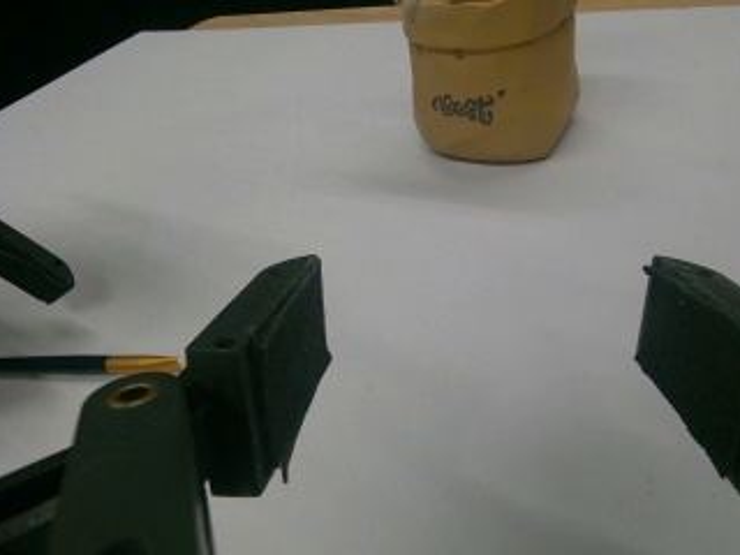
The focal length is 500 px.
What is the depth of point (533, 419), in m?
0.153
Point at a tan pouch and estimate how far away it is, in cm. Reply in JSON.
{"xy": [493, 63], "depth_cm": 21.1}
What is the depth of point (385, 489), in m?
0.148
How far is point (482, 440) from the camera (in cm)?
15.2
